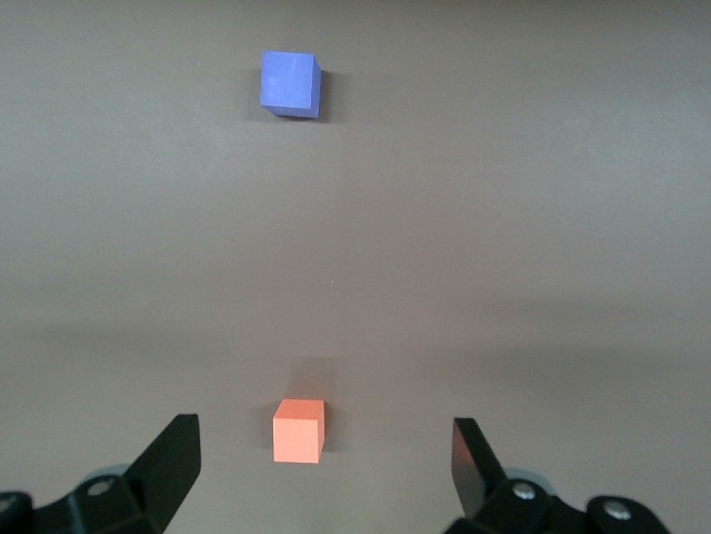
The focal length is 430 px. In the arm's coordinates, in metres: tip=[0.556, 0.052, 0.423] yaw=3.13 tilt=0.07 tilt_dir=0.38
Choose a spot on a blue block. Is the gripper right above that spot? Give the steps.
Blue block: at (290, 72)
Where the gripper would land: (366, 268)
Gap right in the image ≈ -0.082 m
Gap up in the image ≈ 0.236 m
Image right, in the arm's axes = (cos(yaw), sin(yaw)) = (cos(3.13), sin(3.13)) = (-1.000, 0.012)
Image up, in the arm's axes = (-sin(yaw), cos(yaw)) = (-0.012, -1.000)
Move = gap right × image right + gap up × image up = -0.082 × (-1.000, 0.012) + 0.236 × (-0.012, -1.000) = (0.079, -0.237) m
New position = tip + move = (0.556, 0.052) + (0.079, -0.237) = (0.635, -0.185) m
Length of the move = √(0.079² + (-0.237)²) = 0.250 m
Lined up (within 0.02 m)? 0.250 ≥ 0.02, so no
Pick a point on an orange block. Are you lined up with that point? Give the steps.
Orange block: at (300, 427)
Where the gripper would land: (366, 268)
Gap right in the image ≈ -0.088 m
Gap up in the image ≈ -0.205 m
Image right, in the arm's axes = (cos(yaw), sin(yaw)) = (cos(3.13), sin(3.13)) = (-1.000, 0.012)
Image up, in the arm's axes = (-sin(yaw), cos(yaw)) = (-0.012, -1.000)
Move = gap right × image right + gap up × image up = -0.088 × (-1.000, 0.012) + (-0.205) × (-0.012, -1.000) = (0.090, 0.204) m
New position = tip + move = (0.556, 0.052) + (0.090, 0.204) = (0.646, 0.256) m
Length of the move = √(0.090² + 0.204²) = 0.223 m
Lined up (within 0.02 m)? 0.223 ≥ 0.02, so no
